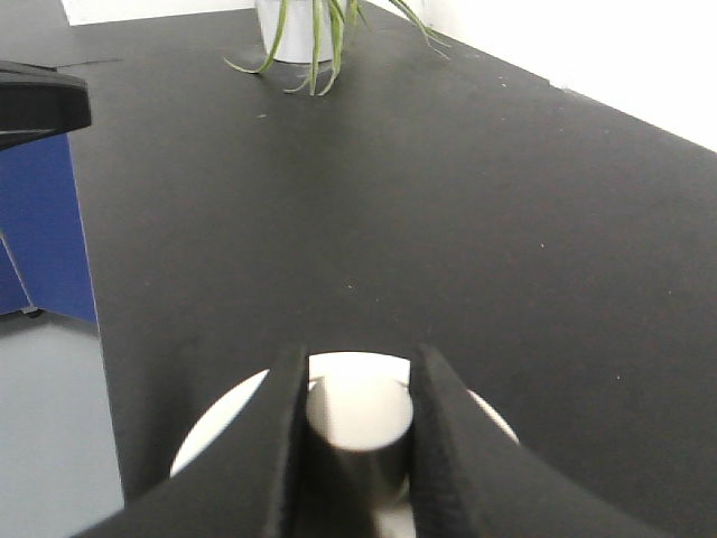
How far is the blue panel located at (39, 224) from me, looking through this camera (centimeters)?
124.9 cm or so.
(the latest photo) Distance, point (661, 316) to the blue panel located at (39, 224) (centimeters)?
The distance is about 123.7 cm.
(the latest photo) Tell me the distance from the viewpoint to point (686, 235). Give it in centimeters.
Estimated at 60.1 cm.
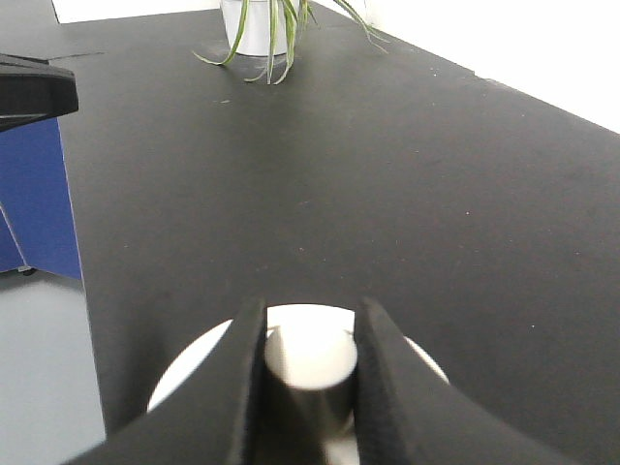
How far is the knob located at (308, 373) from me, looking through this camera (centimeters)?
About 10.2 cm.
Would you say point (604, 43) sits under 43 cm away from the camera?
no
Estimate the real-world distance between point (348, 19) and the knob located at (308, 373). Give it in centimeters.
approx 128.1 cm
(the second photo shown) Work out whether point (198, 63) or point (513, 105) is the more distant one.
Farther: point (198, 63)
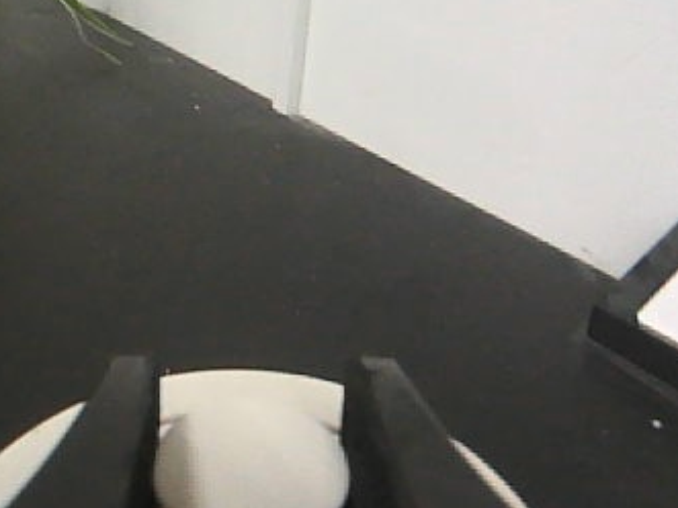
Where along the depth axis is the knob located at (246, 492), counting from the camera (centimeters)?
I'd say 10.6 cm.
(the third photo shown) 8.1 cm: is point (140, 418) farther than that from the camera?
yes
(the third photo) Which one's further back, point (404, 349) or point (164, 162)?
Farther: point (164, 162)
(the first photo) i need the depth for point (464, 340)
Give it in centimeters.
46.3 cm from the camera.
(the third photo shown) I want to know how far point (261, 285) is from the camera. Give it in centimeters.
Close to 71.1 cm.
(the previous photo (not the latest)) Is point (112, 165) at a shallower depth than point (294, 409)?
no
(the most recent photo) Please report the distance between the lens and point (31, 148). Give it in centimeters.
Looks like 85.4 cm.
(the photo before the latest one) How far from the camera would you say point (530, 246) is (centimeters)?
That's 53.3 cm.
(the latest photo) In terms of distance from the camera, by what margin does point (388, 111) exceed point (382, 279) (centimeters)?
My estimate is 19.0 cm.
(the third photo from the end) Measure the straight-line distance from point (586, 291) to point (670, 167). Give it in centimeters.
It's about 30.4 cm.
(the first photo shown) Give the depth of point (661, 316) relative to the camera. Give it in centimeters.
Depth: 49.8 cm.
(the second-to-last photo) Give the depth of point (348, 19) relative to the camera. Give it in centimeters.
It's roughly 125.7 cm from the lens.
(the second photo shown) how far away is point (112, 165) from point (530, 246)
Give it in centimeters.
Approximately 51.8 cm.
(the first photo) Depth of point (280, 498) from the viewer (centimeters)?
Roughly 7.1 cm.
